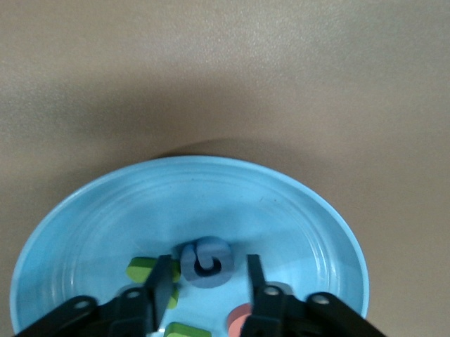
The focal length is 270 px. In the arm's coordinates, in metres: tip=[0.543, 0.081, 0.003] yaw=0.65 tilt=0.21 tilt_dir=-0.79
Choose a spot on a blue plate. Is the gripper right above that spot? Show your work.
Blue plate: pixel (152, 206)
Going straight down, the gripper lands at: (208, 268)
Error right in the image ≈ -0.031 m
Error up in the image ≈ 0.041 m
Image right, in the arm's axes = (cos(yaw), sin(yaw)) = (cos(0.65), sin(0.65)) = (0.796, 0.605)
Image up, in the arm's axes = (-sin(yaw), cos(yaw)) = (-0.605, 0.796)
Move = error right × image right + error up × image up = -0.031 × (0.796, 0.605) + 0.041 × (-0.605, 0.796) = (-0.049, 0.014) m
Target = tip + move = (0.543, 0.081) + (-0.049, 0.014) = (0.494, 0.095) m
Distance to move = √((-0.049)² + 0.014²) = 0.051 m
Lined up (within 0.02 m)? 0.051 ≥ 0.02, so no
